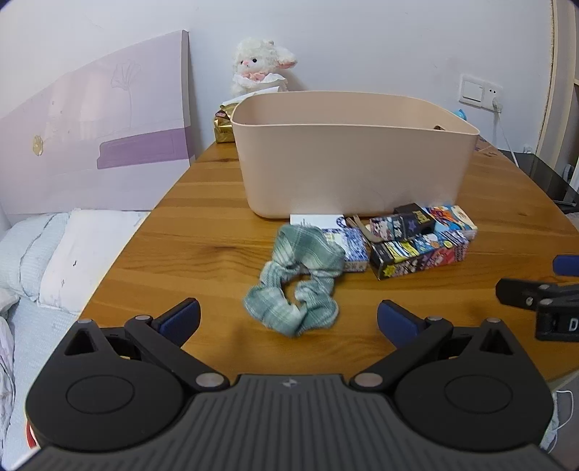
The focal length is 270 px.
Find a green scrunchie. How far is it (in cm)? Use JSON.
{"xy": [298, 244], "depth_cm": 21.0}
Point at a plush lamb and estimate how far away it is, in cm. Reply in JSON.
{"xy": [258, 59], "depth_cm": 52.5}
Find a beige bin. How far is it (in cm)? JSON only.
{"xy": [314, 153], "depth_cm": 24.5}
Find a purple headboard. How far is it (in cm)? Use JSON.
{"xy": [103, 138], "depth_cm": 67.5}
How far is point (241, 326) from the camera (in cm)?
20.7
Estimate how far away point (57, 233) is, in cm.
76.7
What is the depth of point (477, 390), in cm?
4.6
